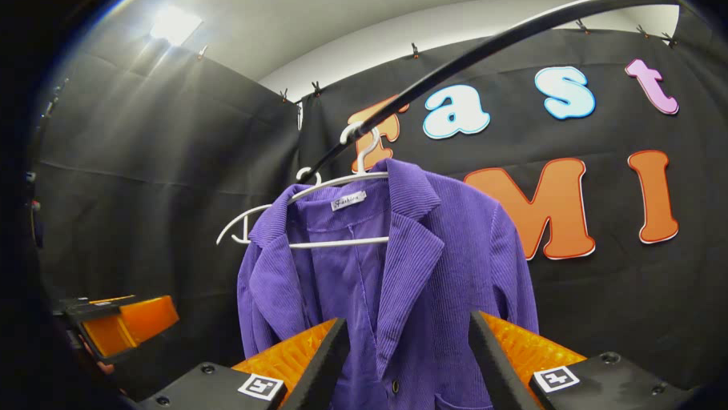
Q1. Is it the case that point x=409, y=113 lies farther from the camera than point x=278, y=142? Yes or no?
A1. No

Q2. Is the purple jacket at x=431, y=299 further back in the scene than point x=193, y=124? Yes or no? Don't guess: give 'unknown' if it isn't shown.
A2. No

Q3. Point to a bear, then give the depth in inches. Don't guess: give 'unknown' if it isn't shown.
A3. unknown

